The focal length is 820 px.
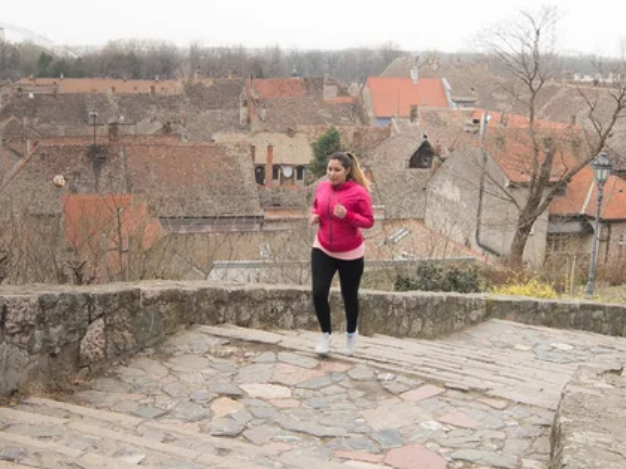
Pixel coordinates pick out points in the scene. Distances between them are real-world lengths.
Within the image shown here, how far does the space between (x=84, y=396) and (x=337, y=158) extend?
2.75 meters

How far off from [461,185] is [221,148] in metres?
11.0

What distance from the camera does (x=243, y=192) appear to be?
35.5m

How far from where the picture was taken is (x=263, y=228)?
32799 millimetres

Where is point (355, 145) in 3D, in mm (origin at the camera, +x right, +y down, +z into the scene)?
(2739, -5761, 52686)

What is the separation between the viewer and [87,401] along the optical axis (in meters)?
5.60

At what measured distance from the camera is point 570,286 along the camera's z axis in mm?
18425

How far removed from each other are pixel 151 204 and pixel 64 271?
1002 cm

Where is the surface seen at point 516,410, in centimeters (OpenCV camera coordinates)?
(145, 125, 580)

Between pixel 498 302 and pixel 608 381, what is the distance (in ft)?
16.7

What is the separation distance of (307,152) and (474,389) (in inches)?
1887

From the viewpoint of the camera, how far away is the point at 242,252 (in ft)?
74.0

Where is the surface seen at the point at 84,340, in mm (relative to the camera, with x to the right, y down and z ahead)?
(-1705, 789, 6128)

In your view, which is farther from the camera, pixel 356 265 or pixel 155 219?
pixel 155 219

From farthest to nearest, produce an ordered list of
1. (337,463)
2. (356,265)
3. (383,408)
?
(356,265)
(383,408)
(337,463)

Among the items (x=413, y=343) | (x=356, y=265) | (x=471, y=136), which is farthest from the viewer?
(x=471, y=136)

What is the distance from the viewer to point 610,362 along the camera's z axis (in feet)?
24.1

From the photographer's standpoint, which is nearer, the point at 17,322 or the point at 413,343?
the point at 17,322

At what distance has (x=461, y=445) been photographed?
5.11 meters

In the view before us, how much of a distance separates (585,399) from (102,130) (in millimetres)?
59420

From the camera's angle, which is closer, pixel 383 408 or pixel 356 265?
pixel 383 408

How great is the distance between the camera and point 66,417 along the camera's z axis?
507 cm

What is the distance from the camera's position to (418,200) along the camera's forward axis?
3995cm
